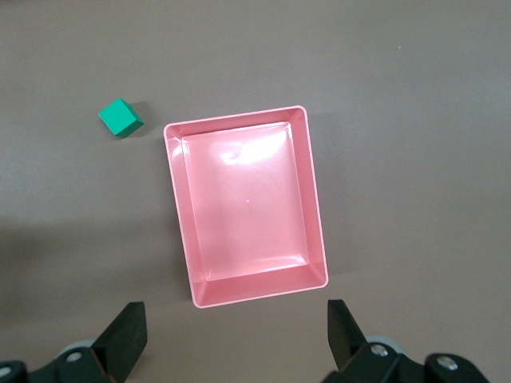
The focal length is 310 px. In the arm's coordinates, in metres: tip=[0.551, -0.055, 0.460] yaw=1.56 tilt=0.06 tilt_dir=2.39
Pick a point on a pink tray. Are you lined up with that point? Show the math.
Pink tray: at (312, 199)
Spot straight below the gripper: (240, 205)
Offset right in the image ≈ 0.130 m
Offset up in the image ≈ 0.018 m
Image right, in the arm's axes = (cos(yaw), sin(yaw)) = (cos(1.56), sin(1.56)) = (0.011, 1.000)
Image up, in the arm's axes = (-sin(yaw), cos(yaw)) = (-1.000, 0.011)
Move = offset right × image right + offset up × image up = 0.130 × (0.011, 1.000) + 0.018 × (-1.000, 0.011) = (-0.017, 0.130) m
New position = tip + move = (0.551, -0.055) + (-0.017, 0.130) = (0.534, 0.075) m
Length of the move = √((-0.017)² + 0.130²) = 0.131 m
Lined up (within 0.02 m)? 0.131 ≥ 0.02, so no
